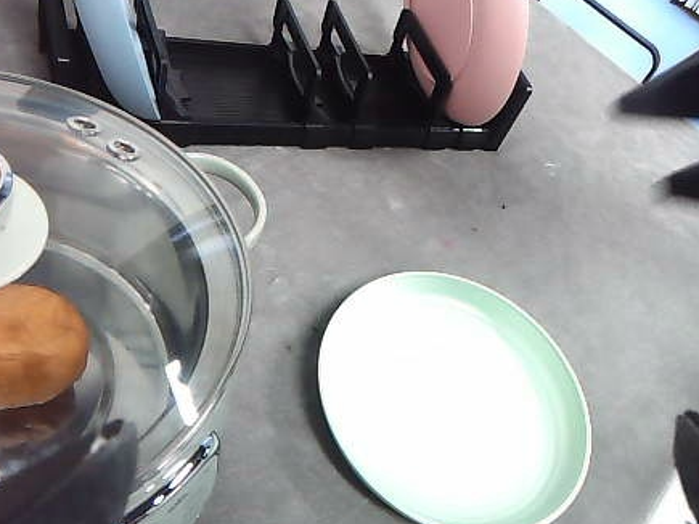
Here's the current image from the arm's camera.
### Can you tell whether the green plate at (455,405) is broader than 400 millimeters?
No.

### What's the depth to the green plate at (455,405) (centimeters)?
About 52.5 centimeters from the camera.

